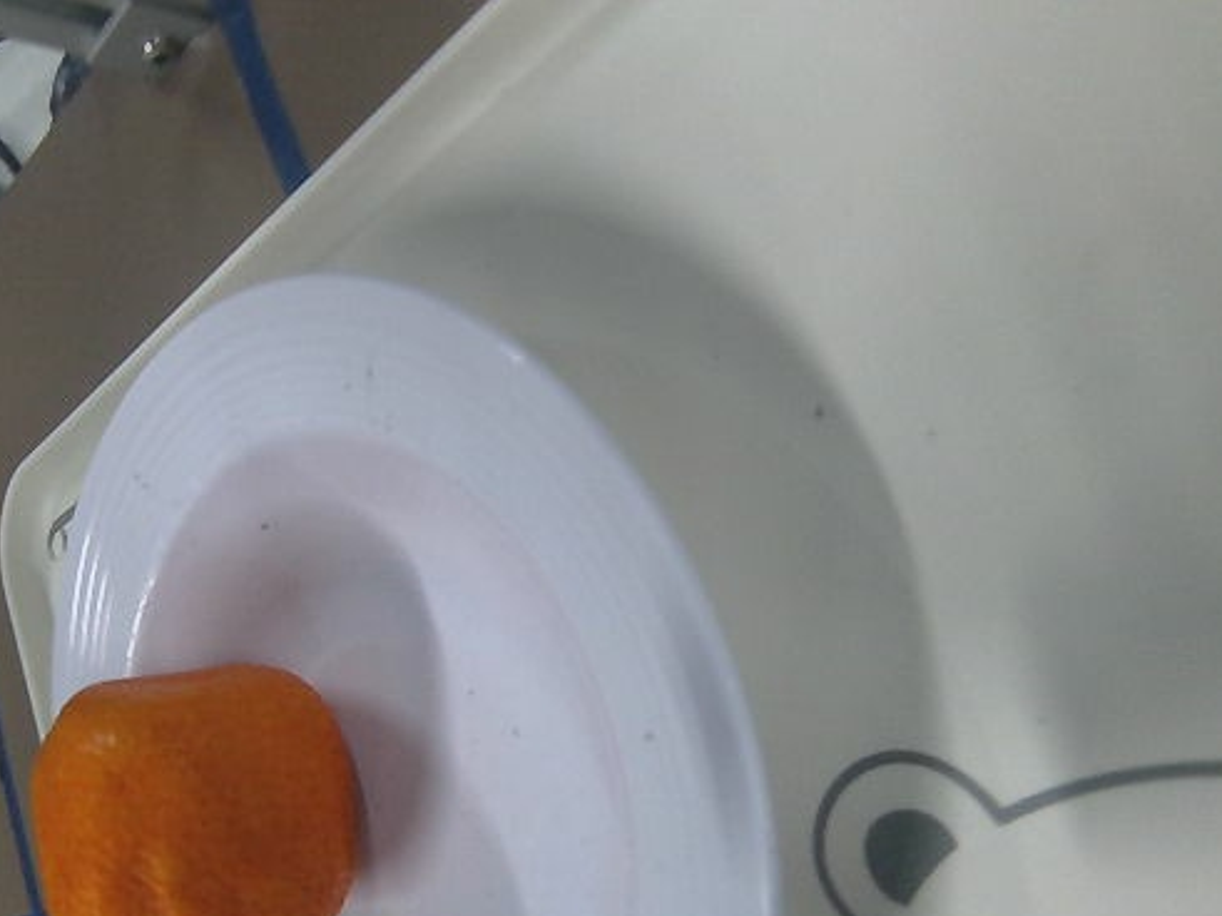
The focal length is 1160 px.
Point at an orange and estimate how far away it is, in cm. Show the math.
Pixel: (192, 795)
Opposite edges: (39, 853), (357, 811)
Apparent size = sqrt((357 - 39)^2 + (853 - 811)^2) = 321 px
Actual size: about 6.6 cm
Distance from the camera = focal length * actual size / apparent size = 1160 * 6.6 / 321 = 23.9 cm
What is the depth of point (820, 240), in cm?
19.0
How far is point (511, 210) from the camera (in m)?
0.233
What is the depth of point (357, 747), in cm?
26.4
